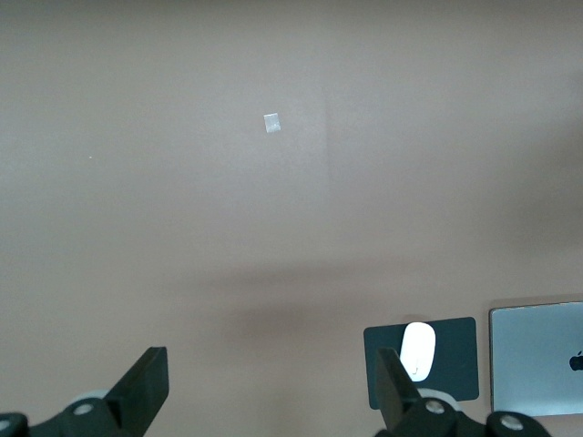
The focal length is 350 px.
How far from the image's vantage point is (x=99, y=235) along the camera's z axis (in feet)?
2.066

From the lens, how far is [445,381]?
659 millimetres

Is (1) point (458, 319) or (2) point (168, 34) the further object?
(1) point (458, 319)

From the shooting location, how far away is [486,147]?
24.03 inches

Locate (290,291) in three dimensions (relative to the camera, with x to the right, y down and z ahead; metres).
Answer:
(-0.008, 0.126, 0.640)

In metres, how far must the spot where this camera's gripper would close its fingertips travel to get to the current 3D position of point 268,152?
0.485

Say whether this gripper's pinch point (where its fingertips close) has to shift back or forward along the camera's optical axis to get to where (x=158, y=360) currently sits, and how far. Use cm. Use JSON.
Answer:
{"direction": "back", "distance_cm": 2.5}

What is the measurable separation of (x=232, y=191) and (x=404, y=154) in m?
0.307

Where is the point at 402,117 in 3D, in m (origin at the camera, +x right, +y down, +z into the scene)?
(0.185, -0.180, 0.605)

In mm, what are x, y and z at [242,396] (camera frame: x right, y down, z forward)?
(-97, 329, 663)

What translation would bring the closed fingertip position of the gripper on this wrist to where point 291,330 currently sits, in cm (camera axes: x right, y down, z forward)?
(0.4, 13.7, 48.4)

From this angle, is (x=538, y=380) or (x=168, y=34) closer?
(x=168, y=34)

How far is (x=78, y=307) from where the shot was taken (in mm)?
644

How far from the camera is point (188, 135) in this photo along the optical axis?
60.9 cm

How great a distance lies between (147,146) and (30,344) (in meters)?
0.433

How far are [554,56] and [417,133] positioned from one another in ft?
0.851

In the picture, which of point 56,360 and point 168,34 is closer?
point 168,34

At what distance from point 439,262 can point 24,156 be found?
75.9cm

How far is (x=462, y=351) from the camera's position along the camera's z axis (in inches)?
25.68

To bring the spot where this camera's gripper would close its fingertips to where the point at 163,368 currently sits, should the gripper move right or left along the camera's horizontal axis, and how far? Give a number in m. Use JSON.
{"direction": "left", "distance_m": 0.044}

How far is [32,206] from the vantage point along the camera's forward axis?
2.046ft

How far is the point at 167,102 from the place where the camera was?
0.602 metres

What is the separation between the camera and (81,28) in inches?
23.10

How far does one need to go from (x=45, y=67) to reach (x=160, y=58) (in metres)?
0.198

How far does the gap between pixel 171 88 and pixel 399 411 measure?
0.615 metres
